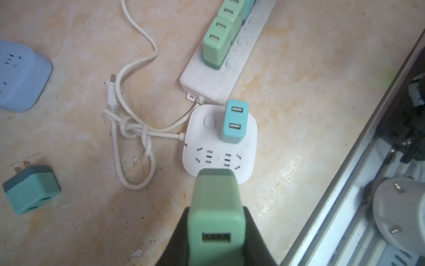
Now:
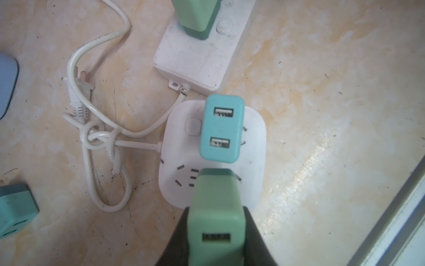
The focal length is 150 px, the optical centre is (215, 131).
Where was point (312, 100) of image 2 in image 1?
[284, 116]
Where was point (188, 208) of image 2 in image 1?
on the gripper
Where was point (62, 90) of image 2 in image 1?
[93, 91]
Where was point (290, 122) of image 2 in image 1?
[270, 130]
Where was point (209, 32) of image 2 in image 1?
[221, 66]
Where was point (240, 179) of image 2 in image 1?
[239, 162]
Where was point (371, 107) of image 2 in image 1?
[318, 124]
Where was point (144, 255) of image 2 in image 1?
[158, 225]
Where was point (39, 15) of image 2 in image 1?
[77, 29]
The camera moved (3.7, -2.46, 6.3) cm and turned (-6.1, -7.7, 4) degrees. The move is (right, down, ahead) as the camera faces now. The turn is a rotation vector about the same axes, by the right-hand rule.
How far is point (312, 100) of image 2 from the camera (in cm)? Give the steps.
In image 1: (284, 116)
Lens distortion: small
With the camera's turn undone = (284, 116) rotated by (6.1, 7.7, -4) degrees = (310, 92)
Disparity in y = 92 − 100 = -8 px, too small to triangulate
Depth by eye ≈ 15.9 cm
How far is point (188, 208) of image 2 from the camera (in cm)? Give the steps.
In image 1: it moves with the camera, so can't triangulate
Depth by eye ≈ 9.1 cm
